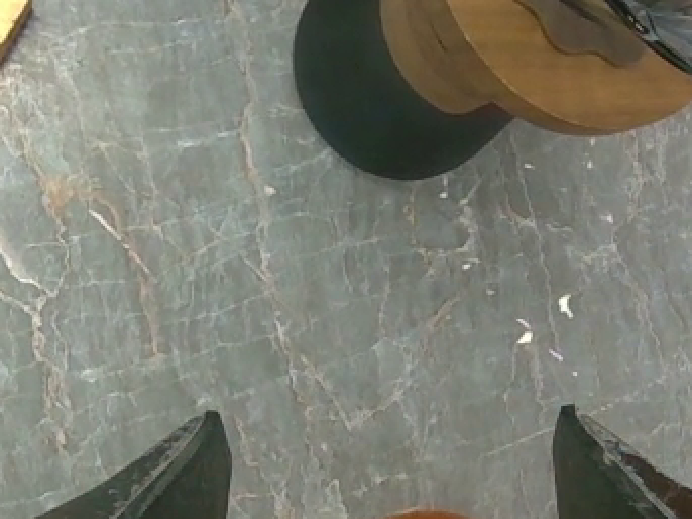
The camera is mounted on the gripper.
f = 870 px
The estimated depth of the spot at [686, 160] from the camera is 0.413m.
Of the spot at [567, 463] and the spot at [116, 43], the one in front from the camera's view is the spot at [567, 463].
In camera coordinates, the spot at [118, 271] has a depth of 0.325m.
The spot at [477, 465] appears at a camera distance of 0.368m.
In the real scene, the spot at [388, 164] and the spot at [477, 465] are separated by 0.133m, point to point.
